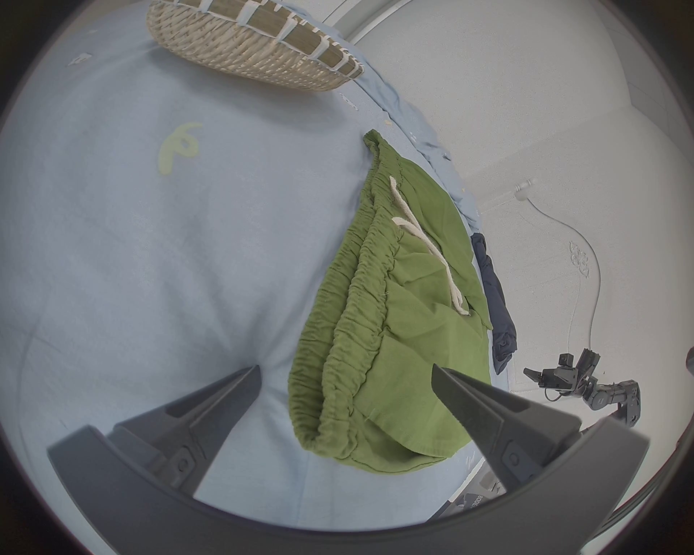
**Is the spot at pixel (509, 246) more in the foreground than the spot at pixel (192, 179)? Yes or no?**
No.

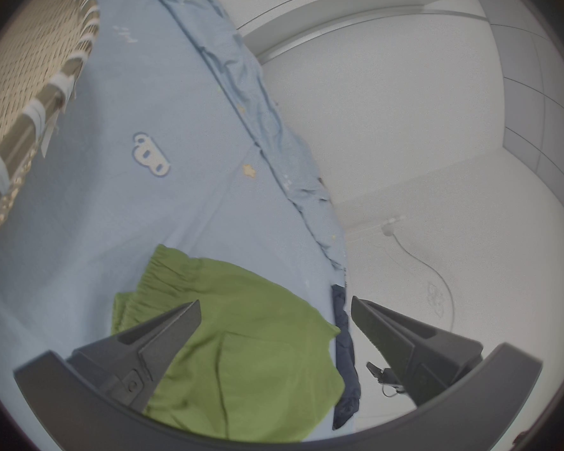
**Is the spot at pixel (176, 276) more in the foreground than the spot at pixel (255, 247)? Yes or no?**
Yes.

